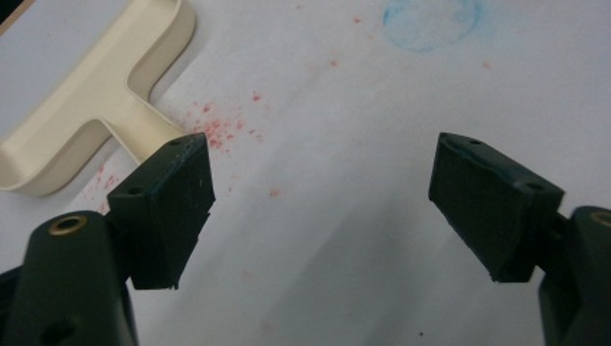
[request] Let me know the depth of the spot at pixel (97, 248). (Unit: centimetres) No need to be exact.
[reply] 6 cm.
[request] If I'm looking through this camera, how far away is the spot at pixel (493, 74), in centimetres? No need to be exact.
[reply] 13 cm.
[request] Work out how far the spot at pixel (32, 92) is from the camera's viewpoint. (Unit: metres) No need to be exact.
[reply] 0.26 m.
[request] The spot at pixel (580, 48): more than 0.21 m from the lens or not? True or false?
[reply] False.
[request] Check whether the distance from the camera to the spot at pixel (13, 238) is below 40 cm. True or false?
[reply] True.
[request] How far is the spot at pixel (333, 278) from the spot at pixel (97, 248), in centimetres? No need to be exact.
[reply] 9 cm.
